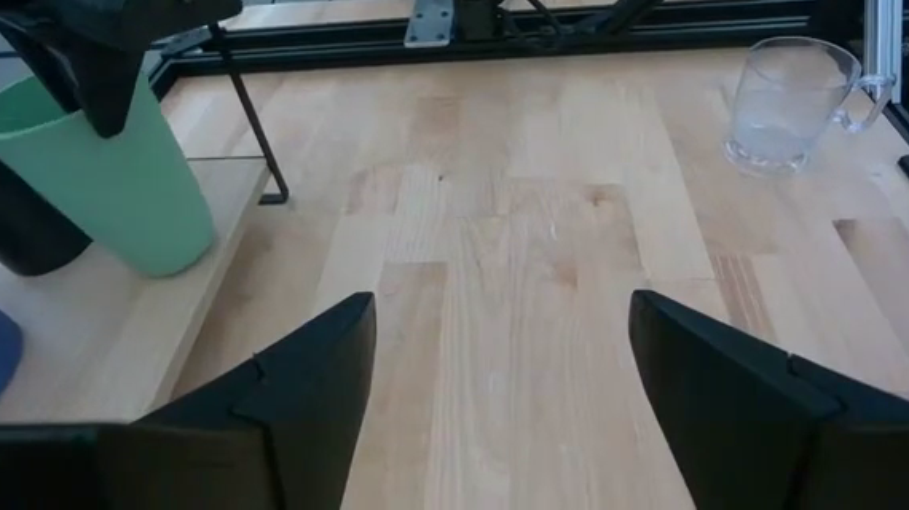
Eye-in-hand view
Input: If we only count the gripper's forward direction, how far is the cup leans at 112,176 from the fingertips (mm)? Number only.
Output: 175
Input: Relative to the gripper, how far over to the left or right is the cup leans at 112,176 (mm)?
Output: left 199
